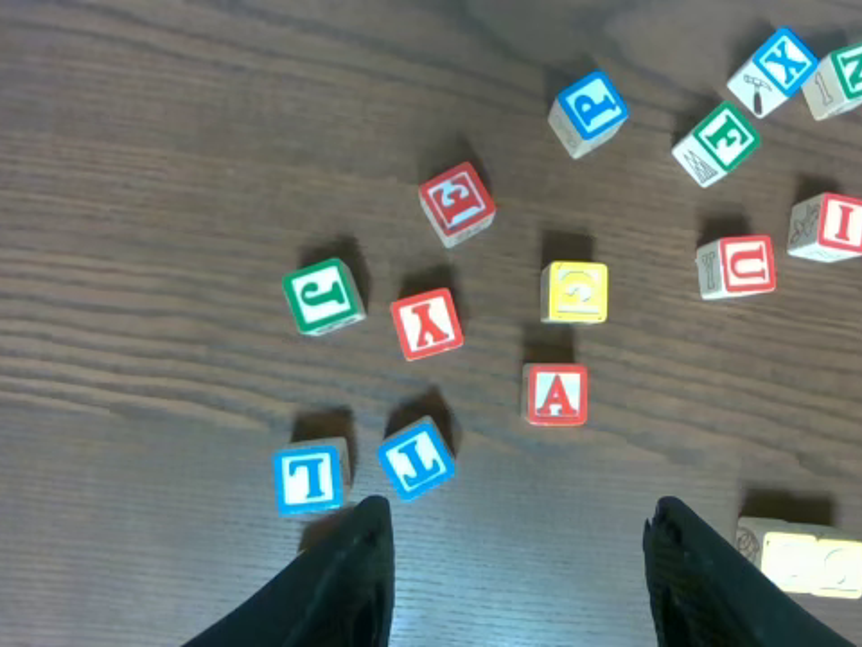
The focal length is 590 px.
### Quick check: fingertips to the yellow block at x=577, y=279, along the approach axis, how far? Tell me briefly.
Around 20.9cm to go.

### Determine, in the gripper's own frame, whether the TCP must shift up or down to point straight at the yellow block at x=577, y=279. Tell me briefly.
Move the gripper down.

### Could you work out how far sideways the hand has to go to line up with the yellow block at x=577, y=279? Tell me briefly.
Around 3.2cm right.

